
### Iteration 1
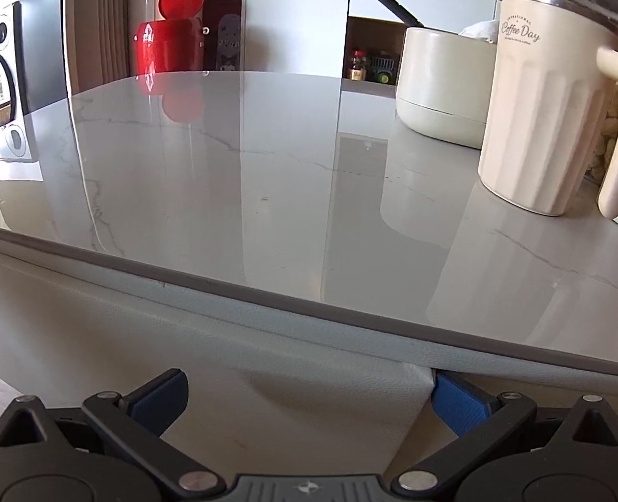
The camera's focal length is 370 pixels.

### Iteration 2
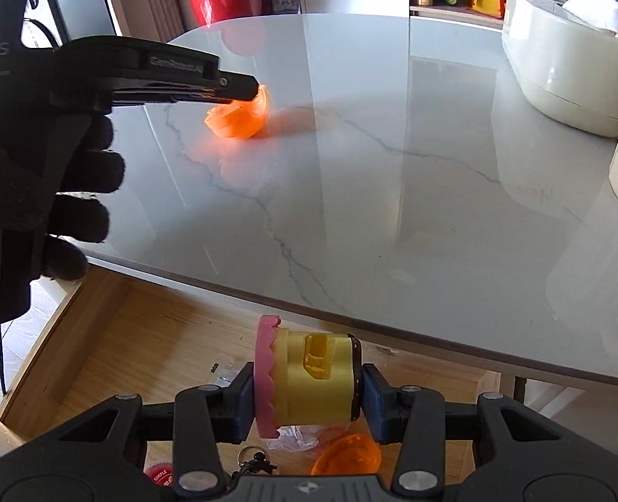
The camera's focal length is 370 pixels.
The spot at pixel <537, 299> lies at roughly 160 millimetres from the camera.
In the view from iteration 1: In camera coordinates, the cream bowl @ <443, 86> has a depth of 283 millimetres.
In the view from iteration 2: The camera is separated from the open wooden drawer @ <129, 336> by 361 millimetres.
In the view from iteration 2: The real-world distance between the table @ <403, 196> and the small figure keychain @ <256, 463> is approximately 219 millimetres.
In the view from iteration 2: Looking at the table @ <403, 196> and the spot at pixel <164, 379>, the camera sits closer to the table @ <403, 196>.
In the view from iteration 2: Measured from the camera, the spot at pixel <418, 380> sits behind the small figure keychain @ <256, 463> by 50 millimetres.
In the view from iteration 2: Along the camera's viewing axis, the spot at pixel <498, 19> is 1106 millimetres out.
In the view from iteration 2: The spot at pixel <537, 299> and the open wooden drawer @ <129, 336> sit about 374 millimetres from each other.
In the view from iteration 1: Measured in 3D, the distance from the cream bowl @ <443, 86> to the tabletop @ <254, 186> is 195 millimetres.
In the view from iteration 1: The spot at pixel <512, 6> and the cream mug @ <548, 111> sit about 69 millimetres from each other.
